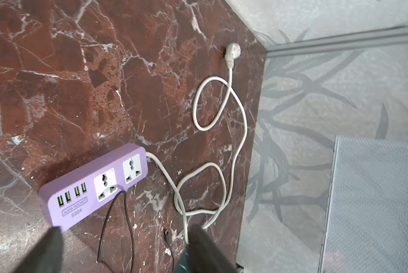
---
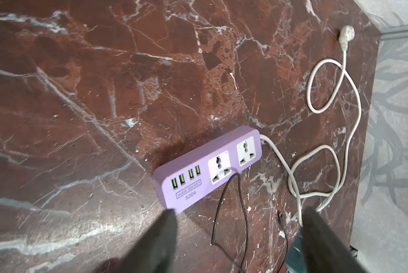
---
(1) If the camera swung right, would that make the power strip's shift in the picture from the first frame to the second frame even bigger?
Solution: no
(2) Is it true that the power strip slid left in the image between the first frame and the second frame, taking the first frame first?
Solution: no
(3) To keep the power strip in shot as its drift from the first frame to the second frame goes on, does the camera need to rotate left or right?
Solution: right
